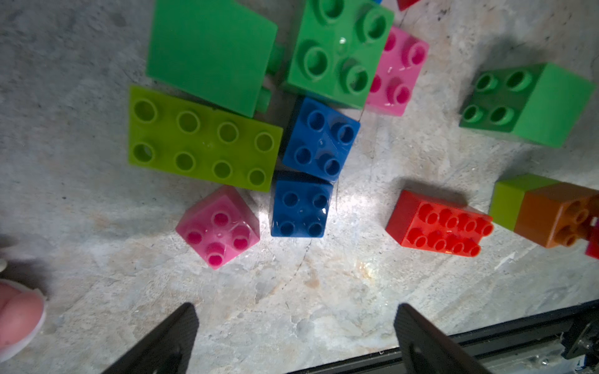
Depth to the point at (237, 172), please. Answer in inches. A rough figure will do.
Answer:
Roughly 4 inches from the viewpoint.
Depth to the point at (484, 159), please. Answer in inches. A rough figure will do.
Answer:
Roughly 6 inches from the viewpoint.
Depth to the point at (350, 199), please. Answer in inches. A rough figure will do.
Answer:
Roughly 6 inches from the viewpoint.
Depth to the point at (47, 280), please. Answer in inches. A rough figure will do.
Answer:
Roughly 5 inches from the viewpoint.
